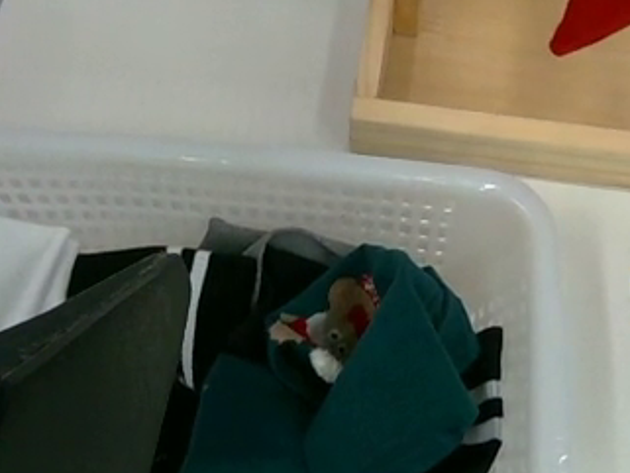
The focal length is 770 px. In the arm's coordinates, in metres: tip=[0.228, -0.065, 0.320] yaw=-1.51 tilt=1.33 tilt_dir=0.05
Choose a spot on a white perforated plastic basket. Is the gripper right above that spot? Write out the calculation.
White perforated plastic basket: at (124, 193)
Where the gripper would land: (386, 427)
Gap right in the picture: about -0.139 m
Gap up in the picture: about 0.119 m
Picture right, in the arm's axes = (cos(yaw), sin(yaw)) = (cos(-1.51), sin(-1.51)) = (0.061, -0.998)
Picture up, in the arm's axes = (-sin(yaw), cos(yaw)) = (0.998, 0.061)
Move = gap right * picture right + gap up * picture up = -0.139 * (0.061, -0.998) + 0.119 * (0.998, 0.061) = (0.110, 0.146) m
Target = tip + move = (0.228, -0.065) + (0.110, 0.146) = (0.338, 0.081) m
Distance to move = sqrt(0.110^2 + 0.146^2) = 0.183 m
Lined up (within 0.02 m)? 0.183 >= 0.02, so no
